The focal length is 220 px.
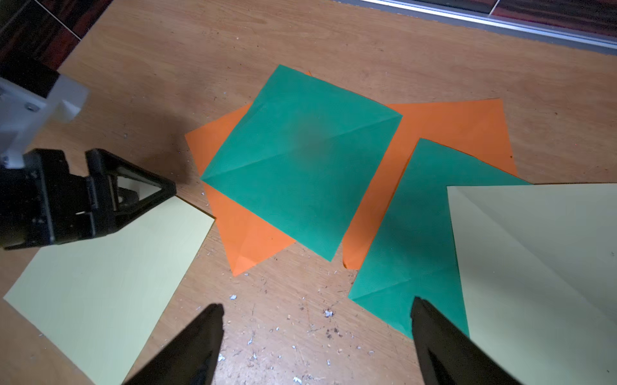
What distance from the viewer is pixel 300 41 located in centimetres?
33.0

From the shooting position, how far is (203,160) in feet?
0.943

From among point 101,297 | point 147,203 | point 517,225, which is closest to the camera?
point 147,203

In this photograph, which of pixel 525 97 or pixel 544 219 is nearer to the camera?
pixel 544 219

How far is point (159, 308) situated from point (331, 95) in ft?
1.048

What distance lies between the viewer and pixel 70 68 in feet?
1.223

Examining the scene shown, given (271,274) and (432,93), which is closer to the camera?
(271,274)

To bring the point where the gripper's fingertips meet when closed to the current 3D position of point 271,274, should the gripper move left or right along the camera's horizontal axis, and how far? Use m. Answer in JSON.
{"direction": "left", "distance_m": 0.045}

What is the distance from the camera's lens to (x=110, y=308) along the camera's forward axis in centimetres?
24.7

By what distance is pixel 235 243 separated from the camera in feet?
0.823

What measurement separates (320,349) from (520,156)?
29.2 centimetres

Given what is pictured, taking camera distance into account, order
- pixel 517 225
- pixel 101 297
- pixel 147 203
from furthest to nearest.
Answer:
pixel 101 297
pixel 517 225
pixel 147 203

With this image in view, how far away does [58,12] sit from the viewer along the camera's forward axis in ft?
1.328

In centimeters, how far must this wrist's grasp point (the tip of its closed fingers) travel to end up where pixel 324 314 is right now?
14.1

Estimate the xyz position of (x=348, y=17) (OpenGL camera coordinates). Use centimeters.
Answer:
(5.7, 25.2, -33.4)

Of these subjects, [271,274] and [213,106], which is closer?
[271,274]

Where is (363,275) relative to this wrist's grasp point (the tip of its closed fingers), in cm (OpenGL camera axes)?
(5.3, -3.1, -12.9)

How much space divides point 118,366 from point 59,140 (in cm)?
32.2

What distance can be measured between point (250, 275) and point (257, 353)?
0.070m

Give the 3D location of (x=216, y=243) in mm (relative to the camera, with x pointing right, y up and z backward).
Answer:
(-112, -58, -254)

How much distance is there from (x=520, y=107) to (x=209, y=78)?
420 mm

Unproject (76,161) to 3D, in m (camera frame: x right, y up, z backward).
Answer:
(-0.343, 0.040, -0.314)

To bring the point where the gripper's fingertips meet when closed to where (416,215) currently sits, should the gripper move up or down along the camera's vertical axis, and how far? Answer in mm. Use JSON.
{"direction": "up", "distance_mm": 26}

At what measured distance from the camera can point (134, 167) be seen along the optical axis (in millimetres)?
194

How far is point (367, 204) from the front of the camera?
246 mm

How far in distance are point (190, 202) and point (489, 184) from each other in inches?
13.84

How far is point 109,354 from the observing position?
0.233 meters
